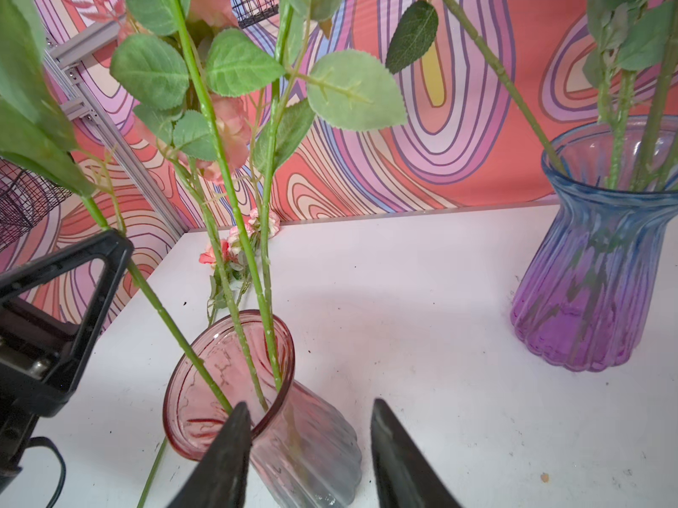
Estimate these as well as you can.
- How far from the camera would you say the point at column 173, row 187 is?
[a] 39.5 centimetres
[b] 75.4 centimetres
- [b]
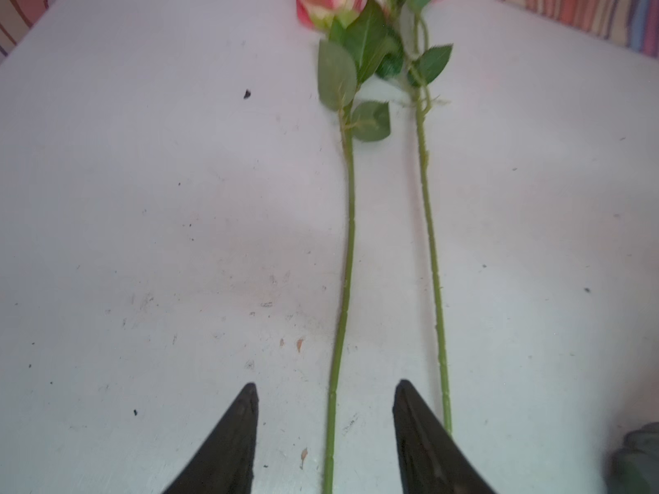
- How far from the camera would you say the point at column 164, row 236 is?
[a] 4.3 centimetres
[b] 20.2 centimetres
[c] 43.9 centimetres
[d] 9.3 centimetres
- [b]
